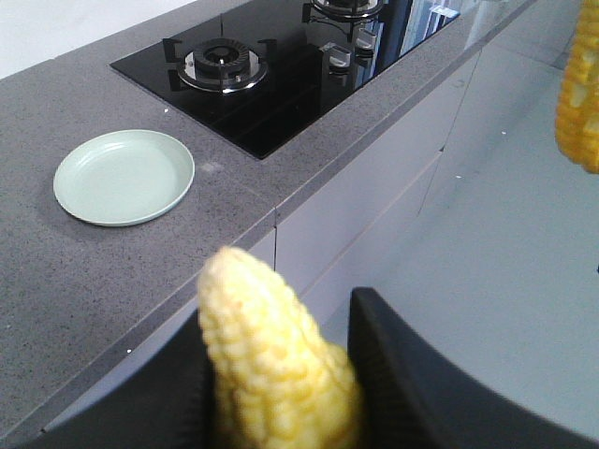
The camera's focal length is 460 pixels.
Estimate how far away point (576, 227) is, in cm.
183.2
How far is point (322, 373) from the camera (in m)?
0.081
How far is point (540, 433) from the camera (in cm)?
6.6
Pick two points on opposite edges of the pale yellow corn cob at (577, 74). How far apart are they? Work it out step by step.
Real span ≈ 7.2 cm
Opposite edges: (577, 25), (577, 163)
Span in the image = 163 − 25 = 138 px
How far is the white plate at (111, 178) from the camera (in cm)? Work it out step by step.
Real span ≈ 19.5 cm
Opposite edges: (54, 178), (192, 178)
Span in the image = 192 − 54 = 138 px
Depth = focal length × real span / span in the image = 460 × 19.5 / 138 = 65.0 cm
